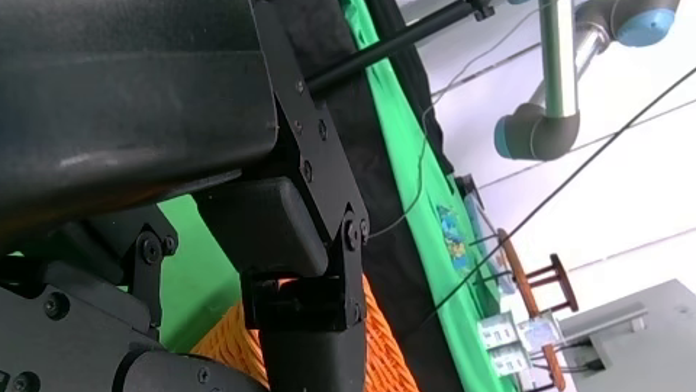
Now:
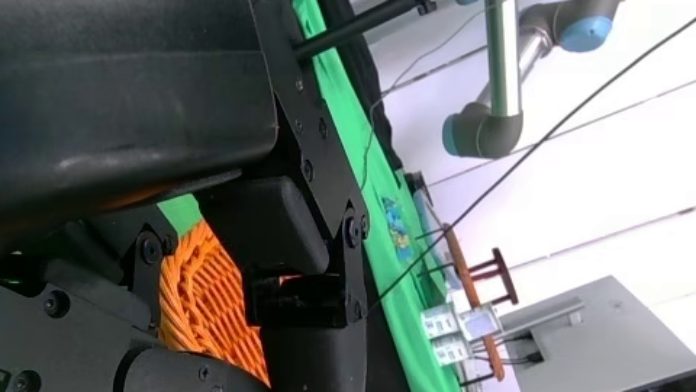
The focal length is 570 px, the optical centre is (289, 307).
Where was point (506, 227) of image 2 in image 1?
[567, 232]
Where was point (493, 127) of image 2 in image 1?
[548, 127]
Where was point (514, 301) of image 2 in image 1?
[573, 308]
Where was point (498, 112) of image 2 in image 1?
[553, 113]
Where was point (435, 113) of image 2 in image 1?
[487, 116]
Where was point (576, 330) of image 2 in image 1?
[639, 336]
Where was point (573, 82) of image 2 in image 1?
[632, 77]
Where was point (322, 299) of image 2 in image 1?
moved
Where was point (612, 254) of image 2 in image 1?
[675, 256]
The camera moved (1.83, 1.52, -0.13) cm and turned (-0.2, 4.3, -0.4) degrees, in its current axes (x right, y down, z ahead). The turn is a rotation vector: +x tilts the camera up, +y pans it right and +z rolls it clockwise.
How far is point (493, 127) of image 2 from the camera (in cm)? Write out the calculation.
Same point in image 1: (548, 127)
Lens distortion: small
With the camera's turn undone = (548, 127) rotated by (0.2, -4.3, 0.4) degrees = (499, 132)
Shift in x = 499 - 493 = 6 px, too small to triangulate
Depth ≈ 139.9 cm
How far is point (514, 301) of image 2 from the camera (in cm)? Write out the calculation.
Same point in image 1: (573, 308)
Lens distortion: small
With the camera's turn undone = (573, 308) rotated by (0.2, -4.3, 0.4) degrees = (521, 308)
Shift in x = 521 - 514 = 7 px, too small to triangulate
Depth ≈ 120.4 cm
